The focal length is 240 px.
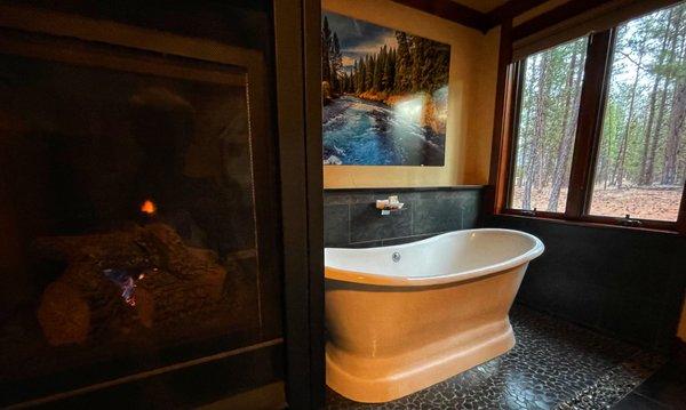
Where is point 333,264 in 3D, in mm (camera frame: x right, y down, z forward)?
(-61, 371, 1519)

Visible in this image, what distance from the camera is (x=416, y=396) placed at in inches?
46.1

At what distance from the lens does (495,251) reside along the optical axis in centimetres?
198

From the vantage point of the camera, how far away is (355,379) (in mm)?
1167

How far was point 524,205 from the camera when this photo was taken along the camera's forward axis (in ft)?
7.01

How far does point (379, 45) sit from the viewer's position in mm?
1778

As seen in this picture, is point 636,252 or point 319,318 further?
point 636,252

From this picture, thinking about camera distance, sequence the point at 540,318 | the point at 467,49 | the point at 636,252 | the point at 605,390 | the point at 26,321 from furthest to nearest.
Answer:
the point at 467,49, the point at 540,318, the point at 636,252, the point at 605,390, the point at 26,321

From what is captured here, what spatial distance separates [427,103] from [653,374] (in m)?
2.11

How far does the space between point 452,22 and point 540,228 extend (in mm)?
1879

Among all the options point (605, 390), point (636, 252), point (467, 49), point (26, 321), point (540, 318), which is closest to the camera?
point (26, 321)

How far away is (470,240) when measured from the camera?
2.04 metres

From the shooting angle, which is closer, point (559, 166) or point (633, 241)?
point (633, 241)

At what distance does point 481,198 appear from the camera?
2.32 meters

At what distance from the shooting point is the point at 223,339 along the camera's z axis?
2.41 ft

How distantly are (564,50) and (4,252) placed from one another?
9.99ft

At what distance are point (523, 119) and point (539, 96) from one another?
0.19m

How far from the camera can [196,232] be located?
704mm

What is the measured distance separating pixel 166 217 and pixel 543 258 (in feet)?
7.97

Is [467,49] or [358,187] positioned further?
[467,49]

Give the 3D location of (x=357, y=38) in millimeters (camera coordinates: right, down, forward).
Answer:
(100, -1169, 1703)

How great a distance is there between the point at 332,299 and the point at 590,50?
2.36 m

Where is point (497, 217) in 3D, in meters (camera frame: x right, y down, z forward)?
(1.41, 0.11, 2.22)
